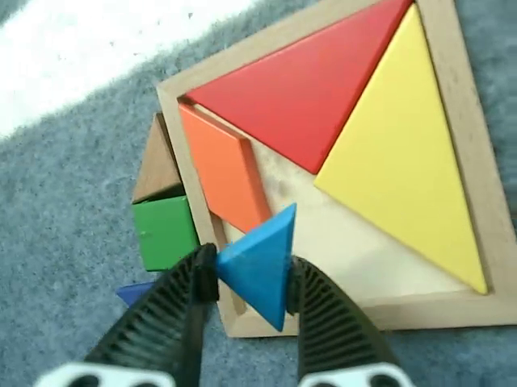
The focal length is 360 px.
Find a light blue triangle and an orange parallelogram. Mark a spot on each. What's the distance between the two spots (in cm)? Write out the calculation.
Light blue triangle: at (257, 267), depth ≈ 11.0 cm
Orange parallelogram: at (227, 172), depth ≈ 14.9 cm
Offset in the image plane ≈ 3.4 cm
Depth offset = 14.9 - 11.0 = 3.9 cm
Distance = √(offset in the image plane² + depth offset²) = √(3.4² + 3.9²) = 5.2 cm
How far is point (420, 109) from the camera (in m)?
0.116
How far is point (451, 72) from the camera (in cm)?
11.1
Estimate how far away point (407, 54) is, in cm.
11.5
